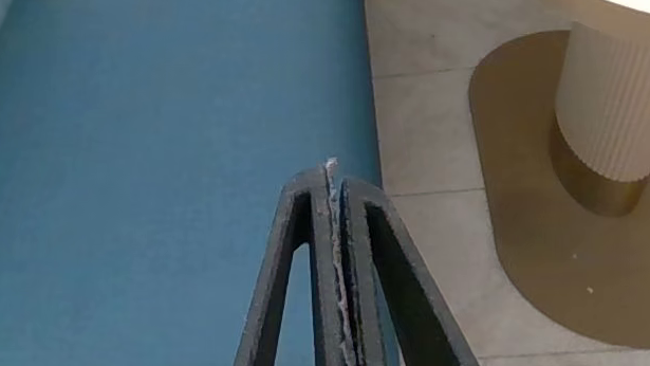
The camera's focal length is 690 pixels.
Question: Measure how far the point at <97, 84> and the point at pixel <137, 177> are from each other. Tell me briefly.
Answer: 19.3 cm or so.

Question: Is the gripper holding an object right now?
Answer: No object is visible in the gripper; its two fingers are closed together with only a thin, rough, light-coloured strip along the seam between them.

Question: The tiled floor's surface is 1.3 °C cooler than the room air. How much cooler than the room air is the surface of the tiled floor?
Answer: The tiled floor's surface is 1.3 °C cooler than the room air.

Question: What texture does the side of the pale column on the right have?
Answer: It has narrow vertical ridges running along its side.

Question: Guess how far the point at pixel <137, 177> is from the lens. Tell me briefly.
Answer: Looks like 77.2 cm.

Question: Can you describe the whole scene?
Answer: A dark two-fingered gripper points into the view from the bottom, with a broad, plain blue surface on the left. On the right is a beige tiled floor with a brown, rounded base that has a pale ridged column standing on it.

